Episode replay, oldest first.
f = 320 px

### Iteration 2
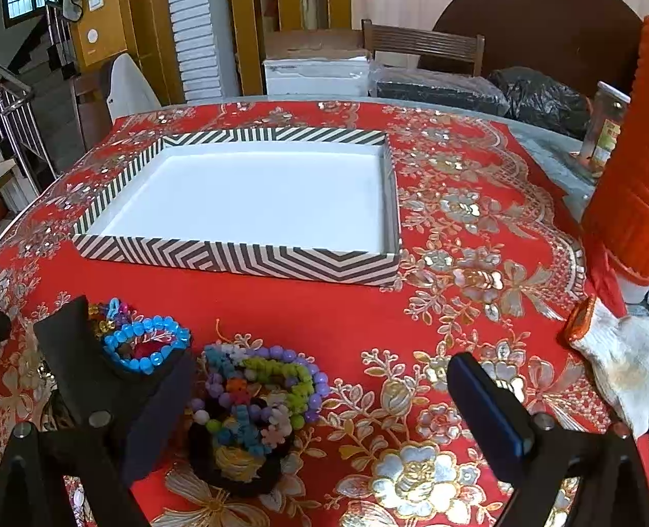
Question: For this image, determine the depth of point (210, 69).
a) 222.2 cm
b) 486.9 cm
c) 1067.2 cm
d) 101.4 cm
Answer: d)

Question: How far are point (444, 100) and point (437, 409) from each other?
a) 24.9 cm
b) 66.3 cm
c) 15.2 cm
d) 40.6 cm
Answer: b)

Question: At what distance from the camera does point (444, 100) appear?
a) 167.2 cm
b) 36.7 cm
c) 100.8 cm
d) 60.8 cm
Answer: d)

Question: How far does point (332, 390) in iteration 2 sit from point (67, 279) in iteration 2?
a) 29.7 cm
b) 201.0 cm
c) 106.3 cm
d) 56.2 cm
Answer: a)


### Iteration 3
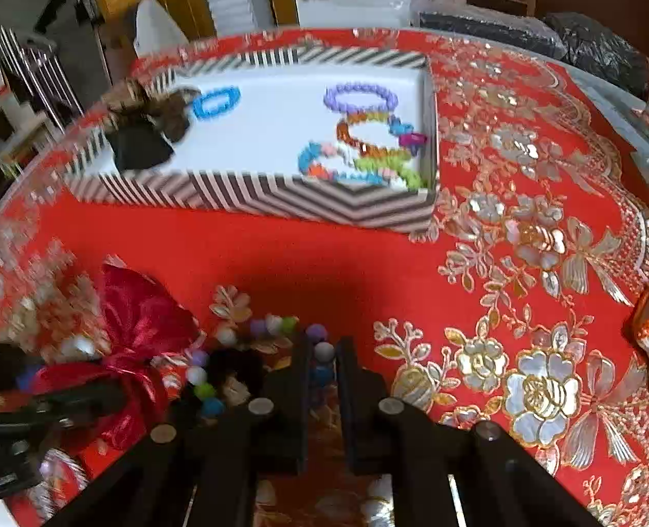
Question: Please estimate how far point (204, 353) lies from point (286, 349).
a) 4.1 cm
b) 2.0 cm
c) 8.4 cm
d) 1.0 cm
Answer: a)

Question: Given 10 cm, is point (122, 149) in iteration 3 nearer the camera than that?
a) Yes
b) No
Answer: b)


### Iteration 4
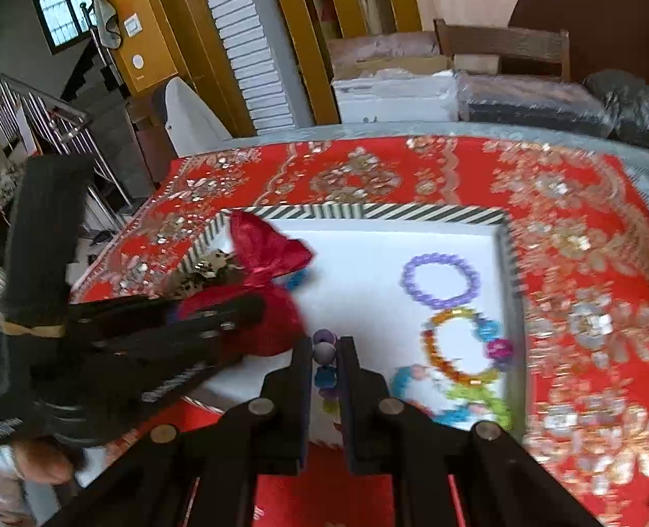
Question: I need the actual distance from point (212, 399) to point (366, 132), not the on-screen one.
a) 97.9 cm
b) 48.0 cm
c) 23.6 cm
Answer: b)

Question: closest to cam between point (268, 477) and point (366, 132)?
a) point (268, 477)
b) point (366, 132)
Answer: a)

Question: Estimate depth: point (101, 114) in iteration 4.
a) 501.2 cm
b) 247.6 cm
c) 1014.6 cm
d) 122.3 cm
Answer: b)

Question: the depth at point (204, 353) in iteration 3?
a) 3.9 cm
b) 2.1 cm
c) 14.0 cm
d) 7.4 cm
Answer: c)

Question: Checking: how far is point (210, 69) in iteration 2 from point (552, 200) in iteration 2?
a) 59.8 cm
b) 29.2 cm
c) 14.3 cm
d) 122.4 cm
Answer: d)

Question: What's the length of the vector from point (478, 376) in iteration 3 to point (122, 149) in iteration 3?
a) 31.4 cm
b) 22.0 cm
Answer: a)

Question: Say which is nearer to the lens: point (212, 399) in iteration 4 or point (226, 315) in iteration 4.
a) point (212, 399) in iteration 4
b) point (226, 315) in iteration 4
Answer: b)

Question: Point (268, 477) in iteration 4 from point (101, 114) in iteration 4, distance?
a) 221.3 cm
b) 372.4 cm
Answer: b)

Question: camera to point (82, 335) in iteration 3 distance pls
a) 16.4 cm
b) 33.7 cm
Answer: a)

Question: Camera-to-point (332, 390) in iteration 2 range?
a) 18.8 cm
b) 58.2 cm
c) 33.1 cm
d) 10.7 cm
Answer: a)

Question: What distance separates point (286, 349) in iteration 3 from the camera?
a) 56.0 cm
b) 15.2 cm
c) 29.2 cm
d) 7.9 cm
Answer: b)

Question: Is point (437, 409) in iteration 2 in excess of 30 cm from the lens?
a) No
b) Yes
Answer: a)

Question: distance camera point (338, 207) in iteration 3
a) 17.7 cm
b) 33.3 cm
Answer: a)

